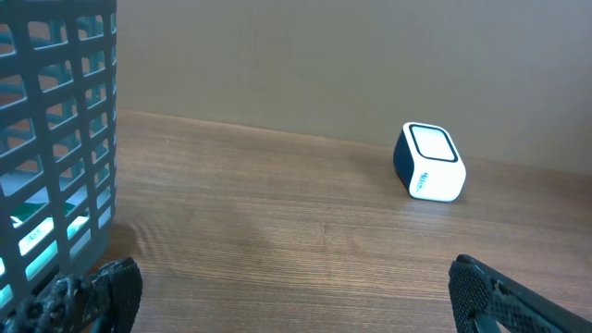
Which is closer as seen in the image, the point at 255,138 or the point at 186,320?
the point at 186,320

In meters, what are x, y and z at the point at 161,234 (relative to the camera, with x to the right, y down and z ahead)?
(-0.151, 0.075, 0.334)

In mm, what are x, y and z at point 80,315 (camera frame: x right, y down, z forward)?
(-50, 35, 69)

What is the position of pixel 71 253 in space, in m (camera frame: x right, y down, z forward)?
(-0.181, 0.069, 0.238)

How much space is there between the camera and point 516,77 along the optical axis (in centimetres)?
58.7

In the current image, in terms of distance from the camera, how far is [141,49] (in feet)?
1.80

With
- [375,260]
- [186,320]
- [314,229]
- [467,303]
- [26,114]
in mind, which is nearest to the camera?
[467,303]

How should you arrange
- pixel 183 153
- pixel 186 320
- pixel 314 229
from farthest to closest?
pixel 183 153
pixel 314 229
pixel 186 320

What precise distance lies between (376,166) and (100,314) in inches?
20.76

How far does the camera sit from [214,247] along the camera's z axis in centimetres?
33.1

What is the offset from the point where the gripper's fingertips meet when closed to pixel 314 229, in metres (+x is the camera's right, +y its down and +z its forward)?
(0.023, 0.046, 0.288)

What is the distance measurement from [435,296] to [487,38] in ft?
1.59

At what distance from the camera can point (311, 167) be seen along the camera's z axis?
52.0cm

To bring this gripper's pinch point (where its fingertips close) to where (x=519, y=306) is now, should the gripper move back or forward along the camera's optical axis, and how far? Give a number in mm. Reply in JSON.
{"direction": "back", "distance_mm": 28}

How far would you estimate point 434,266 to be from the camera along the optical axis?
1.179 feet

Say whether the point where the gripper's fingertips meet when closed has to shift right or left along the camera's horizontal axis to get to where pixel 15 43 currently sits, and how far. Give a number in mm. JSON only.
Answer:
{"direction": "left", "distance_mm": 135}

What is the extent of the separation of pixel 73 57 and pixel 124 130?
1.233 ft

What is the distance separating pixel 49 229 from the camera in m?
0.20

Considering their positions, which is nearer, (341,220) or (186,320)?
(186,320)

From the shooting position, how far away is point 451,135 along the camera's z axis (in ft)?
2.14

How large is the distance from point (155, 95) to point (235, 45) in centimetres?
19.1

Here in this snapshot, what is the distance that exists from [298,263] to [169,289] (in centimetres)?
13.2

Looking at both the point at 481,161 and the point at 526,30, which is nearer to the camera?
the point at 526,30

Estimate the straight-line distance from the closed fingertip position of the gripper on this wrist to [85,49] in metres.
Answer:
0.20

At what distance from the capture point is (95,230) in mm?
273

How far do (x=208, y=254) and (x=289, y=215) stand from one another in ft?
0.39

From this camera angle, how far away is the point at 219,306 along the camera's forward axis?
10.70 inches
